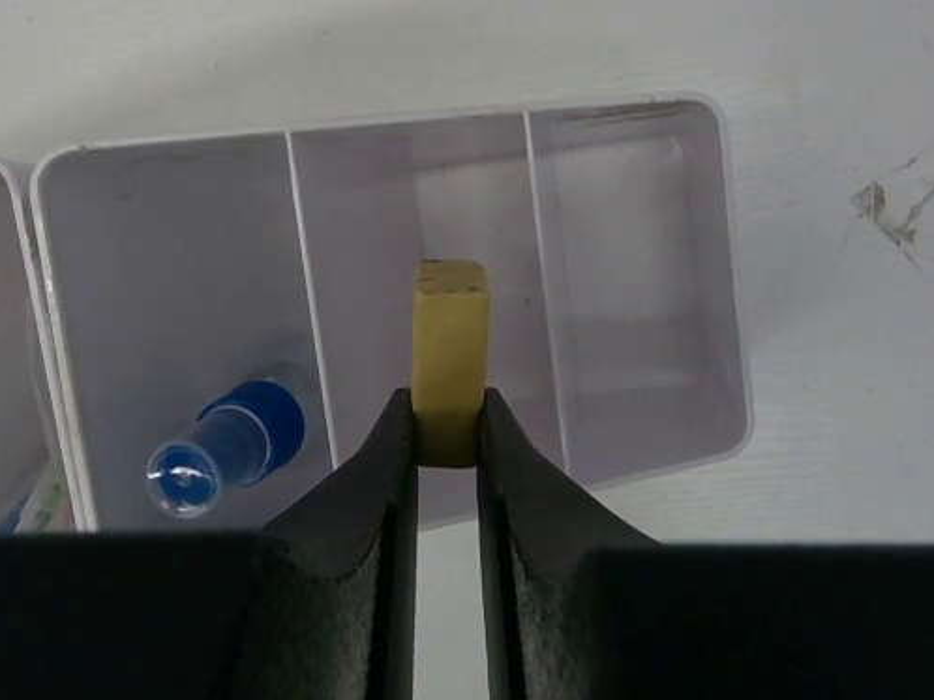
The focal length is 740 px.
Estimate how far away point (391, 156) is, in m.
0.257
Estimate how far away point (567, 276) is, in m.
0.261
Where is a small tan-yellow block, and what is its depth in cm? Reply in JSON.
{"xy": [449, 325], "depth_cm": 12.4}
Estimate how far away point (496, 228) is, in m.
0.265
